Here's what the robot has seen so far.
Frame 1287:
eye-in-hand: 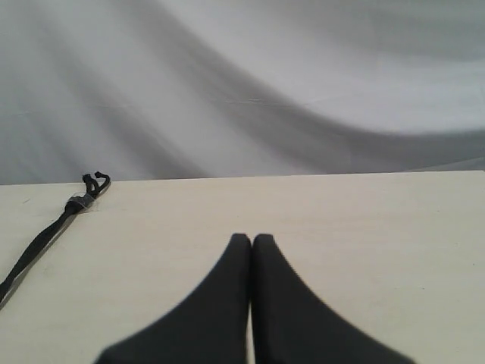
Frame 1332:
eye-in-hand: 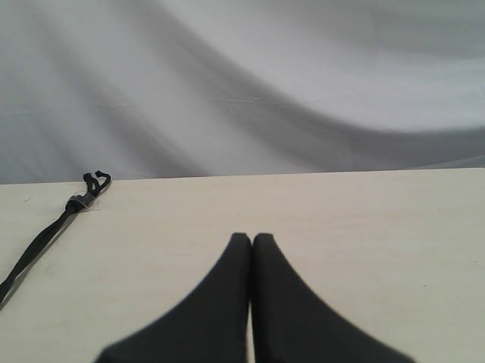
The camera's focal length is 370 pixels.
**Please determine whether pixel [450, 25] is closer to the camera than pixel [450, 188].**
No

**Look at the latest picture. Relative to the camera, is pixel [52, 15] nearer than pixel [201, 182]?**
No

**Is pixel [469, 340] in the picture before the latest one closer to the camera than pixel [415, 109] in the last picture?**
Yes

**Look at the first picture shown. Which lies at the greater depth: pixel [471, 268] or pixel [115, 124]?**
pixel [115, 124]

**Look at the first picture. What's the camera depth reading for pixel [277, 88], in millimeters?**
924

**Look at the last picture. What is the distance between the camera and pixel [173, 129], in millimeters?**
976

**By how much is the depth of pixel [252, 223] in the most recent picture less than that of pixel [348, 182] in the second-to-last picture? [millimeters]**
124

